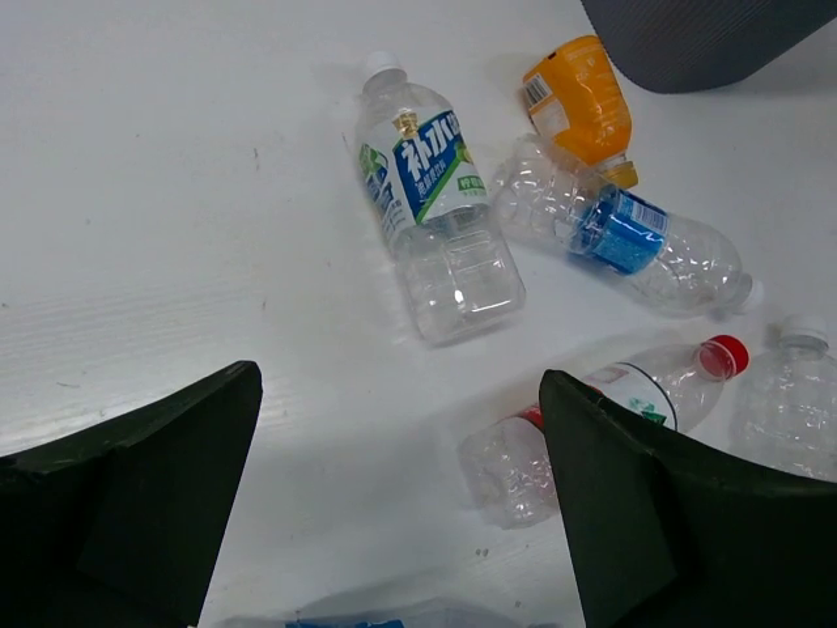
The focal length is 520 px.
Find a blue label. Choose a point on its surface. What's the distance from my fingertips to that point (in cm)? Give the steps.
Where the fingertips would meet: pixel (397, 376), depth ≈ 14.9 cm
Blue label: pixel (428, 157), depth ≈ 31.2 cm
Forward = object depth − fingertip depth = 31.2 − 14.9 = 16.3 cm
Right of the fingertips ≈ 1.2 cm
Down from the fingertips ≈ -11.5 cm
Distance = √(forward² + right² + down²) = √(16.3² + 1.2² + (-11.5)²) = 20.0 cm
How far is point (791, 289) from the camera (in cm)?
46.5
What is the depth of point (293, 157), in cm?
35.3
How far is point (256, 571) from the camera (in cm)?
28.8
